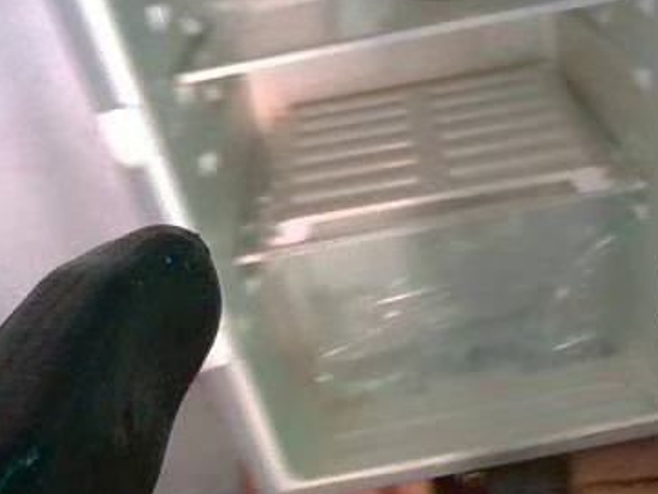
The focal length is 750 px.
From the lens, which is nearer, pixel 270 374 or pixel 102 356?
pixel 102 356

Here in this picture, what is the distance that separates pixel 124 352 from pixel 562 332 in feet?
2.448

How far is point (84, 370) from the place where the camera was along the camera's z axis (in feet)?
0.228

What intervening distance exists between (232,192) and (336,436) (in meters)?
0.281

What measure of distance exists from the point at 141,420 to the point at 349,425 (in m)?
0.733

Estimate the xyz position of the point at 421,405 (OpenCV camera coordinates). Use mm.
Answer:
(98, 167, 793)

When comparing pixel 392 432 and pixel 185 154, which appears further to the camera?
pixel 392 432

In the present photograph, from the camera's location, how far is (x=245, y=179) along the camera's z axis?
74.2cm

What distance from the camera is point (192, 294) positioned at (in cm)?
9.6

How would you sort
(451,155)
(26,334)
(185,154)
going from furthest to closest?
(451,155), (185,154), (26,334)

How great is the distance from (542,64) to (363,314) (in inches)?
13.55

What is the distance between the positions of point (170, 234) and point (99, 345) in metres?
0.027

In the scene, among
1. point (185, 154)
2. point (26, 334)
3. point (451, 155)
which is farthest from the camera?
point (451, 155)

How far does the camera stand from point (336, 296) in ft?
2.453

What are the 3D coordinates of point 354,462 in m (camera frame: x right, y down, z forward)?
(0.026, 0.215, 0.761)

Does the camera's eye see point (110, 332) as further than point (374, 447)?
No

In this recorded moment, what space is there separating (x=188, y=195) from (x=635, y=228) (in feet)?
1.328

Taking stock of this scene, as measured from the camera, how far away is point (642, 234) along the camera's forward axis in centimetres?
67.2

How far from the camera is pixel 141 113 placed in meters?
0.502

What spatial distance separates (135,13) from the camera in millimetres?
510

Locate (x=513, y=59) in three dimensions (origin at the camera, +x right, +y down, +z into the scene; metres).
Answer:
(0.209, -0.215, 0.833)

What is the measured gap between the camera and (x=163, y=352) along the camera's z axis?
0.087 m

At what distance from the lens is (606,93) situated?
2.248ft
